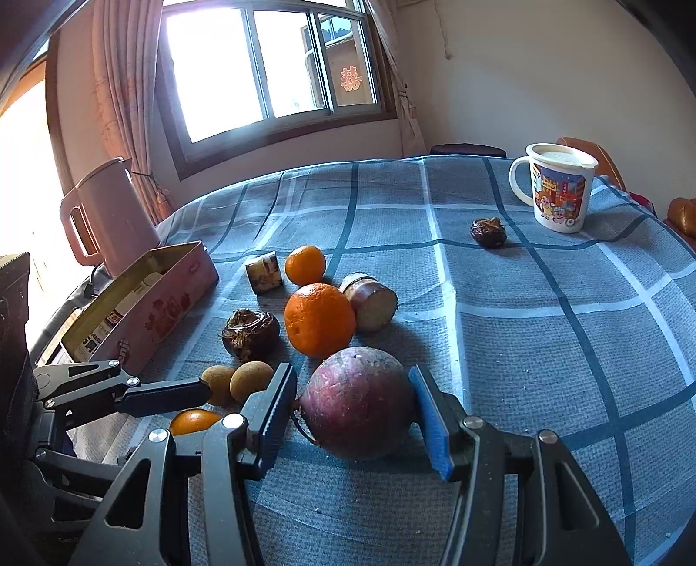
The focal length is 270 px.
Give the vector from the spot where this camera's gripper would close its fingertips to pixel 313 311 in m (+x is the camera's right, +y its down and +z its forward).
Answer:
(-0.022, -0.030, 0.019)

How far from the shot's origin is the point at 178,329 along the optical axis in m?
0.223

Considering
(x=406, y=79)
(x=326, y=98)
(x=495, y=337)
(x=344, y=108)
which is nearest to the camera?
(x=495, y=337)

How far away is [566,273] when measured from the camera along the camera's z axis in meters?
0.190

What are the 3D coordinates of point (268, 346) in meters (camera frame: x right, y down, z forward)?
(-0.057, 0.032, 0.177)

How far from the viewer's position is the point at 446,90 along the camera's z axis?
1.695 metres

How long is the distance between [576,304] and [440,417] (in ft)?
0.581

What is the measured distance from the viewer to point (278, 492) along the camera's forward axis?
4.10 inches

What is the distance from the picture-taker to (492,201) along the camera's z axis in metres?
0.316

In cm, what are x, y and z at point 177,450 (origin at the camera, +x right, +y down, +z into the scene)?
(-5.5, 4.8, 6.1)

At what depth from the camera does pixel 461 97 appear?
5.461ft

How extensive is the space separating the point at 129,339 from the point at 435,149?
6.890 feet

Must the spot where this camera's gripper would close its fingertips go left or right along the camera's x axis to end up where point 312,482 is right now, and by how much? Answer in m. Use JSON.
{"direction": "left", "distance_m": 0.020}

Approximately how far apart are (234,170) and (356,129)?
0.997 meters

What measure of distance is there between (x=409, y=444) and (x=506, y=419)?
54 mm

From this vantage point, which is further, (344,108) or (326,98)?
(344,108)

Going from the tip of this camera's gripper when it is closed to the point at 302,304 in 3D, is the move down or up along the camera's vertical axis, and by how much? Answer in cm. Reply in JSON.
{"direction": "up", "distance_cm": 3.4}

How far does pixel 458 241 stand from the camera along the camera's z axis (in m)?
0.254

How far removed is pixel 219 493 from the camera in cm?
4.6

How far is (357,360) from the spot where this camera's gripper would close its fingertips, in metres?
0.030

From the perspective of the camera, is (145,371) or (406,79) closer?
(145,371)

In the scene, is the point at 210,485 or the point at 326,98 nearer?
the point at 210,485

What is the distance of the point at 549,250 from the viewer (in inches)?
8.72

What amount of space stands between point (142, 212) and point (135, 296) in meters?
0.223

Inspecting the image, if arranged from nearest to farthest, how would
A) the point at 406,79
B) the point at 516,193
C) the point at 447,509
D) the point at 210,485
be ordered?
the point at 210,485
the point at 447,509
the point at 516,193
the point at 406,79

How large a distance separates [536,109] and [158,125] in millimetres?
2486

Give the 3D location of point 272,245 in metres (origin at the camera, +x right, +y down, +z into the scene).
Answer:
(-0.095, -0.066, 0.312)
